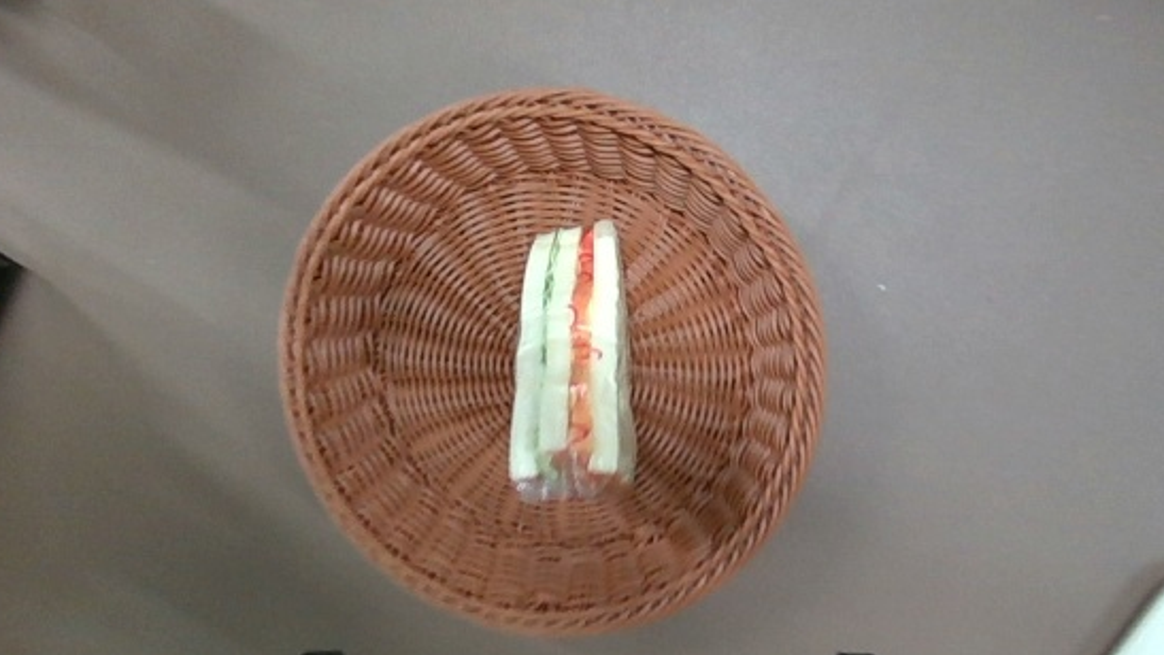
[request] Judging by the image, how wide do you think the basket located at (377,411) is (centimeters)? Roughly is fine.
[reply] 29 centimeters.
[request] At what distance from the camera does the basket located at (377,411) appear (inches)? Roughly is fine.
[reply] 19 inches.
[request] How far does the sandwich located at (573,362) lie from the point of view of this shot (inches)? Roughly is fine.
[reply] 15 inches.
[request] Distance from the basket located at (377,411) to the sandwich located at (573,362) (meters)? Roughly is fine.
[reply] 0.16 meters.
